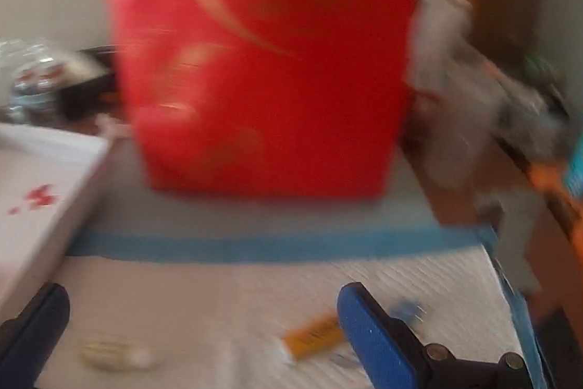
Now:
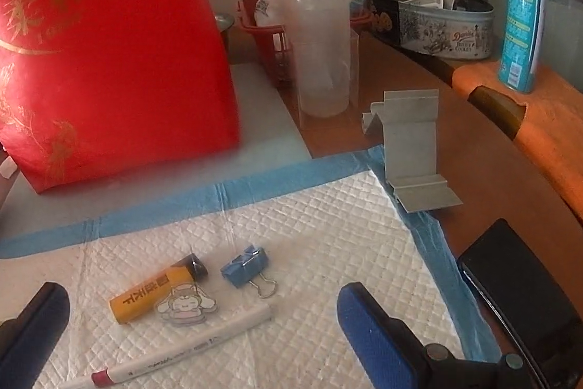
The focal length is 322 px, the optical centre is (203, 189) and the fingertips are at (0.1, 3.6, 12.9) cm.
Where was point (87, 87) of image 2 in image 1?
[299, 104]
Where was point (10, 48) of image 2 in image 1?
[234, 27]
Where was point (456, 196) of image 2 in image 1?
[537, 282]
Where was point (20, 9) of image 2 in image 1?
out of view
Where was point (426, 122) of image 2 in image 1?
[530, 216]
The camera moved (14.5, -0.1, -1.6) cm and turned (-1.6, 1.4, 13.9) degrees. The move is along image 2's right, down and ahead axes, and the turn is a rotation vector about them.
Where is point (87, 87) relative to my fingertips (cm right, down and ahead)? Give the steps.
Match in image 1: (299, 104)
Lens distortion: too large to triangulate
Depth by eye ~ 24.7 cm
Right of the camera ~ -9.7 cm
Down from the camera ~ -8.5 cm
Offset = (right, down, depth) - fingertips = (-9.7, -8.5, 24.7) - (0.1, 3.6, 12.9) = (-9.8, -12.1, 11.8) cm
Would the fingertips close on that exact spot? no
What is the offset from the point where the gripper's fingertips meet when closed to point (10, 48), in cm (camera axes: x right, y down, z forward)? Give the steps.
Match in image 1: (234, 27)
Lens distortion: too large to triangulate
Depth by eye ~ 21.3 cm
Right of the camera ~ -16.0 cm
Down from the camera ~ -11.7 cm
Offset = (right, down, depth) - fingertips = (-16.0, -11.7, 21.3) - (0.1, 3.6, 12.9) = (-16.1, -15.3, 8.4) cm
Would the fingertips close on that exact spot? no
